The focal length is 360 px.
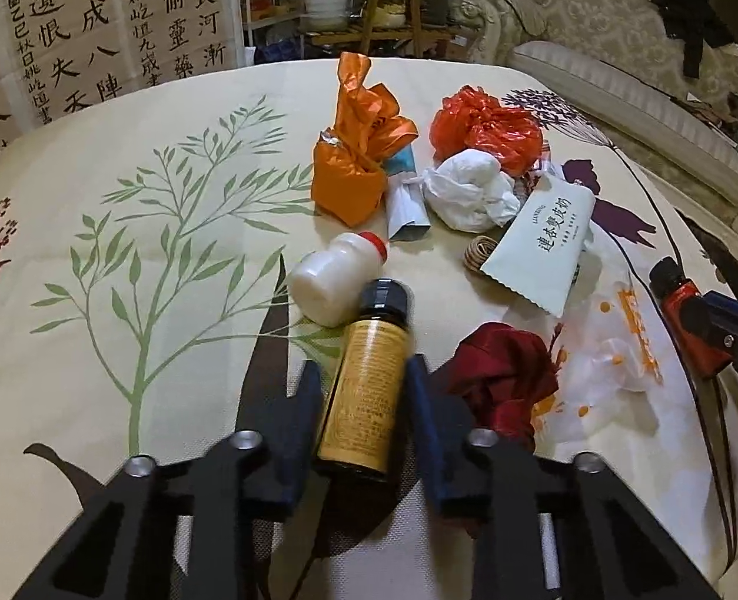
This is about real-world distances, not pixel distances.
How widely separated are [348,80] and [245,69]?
274mm

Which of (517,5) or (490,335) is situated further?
(517,5)

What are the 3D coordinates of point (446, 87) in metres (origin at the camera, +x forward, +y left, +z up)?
(0.311, -0.079, 0.212)

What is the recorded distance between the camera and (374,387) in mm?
109

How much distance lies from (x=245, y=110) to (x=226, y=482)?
11.70 inches

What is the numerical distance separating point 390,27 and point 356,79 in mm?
1171

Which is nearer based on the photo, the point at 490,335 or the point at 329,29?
the point at 490,335

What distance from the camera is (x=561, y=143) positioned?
10.06 inches

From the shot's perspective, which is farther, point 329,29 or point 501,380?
point 329,29

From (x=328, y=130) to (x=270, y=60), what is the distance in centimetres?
134.9

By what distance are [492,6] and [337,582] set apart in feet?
5.827

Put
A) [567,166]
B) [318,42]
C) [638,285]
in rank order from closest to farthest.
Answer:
1. [638,285]
2. [567,166]
3. [318,42]

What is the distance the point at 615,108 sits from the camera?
107.5 centimetres

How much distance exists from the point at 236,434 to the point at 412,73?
382 millimetres

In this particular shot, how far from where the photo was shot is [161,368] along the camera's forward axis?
0.128 metres

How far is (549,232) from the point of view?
0.475 feet

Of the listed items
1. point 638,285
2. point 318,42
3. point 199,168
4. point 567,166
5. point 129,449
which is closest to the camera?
point 129,449

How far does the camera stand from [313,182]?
0.561 ft

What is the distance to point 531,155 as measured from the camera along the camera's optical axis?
16.8 centimetres

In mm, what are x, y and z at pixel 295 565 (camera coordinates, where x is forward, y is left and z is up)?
(91, 23, -85)

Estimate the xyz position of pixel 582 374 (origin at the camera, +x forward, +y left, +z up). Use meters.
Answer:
(0.119, -0.082, -0.029)

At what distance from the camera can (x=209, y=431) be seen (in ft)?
0.380

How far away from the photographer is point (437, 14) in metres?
1.022
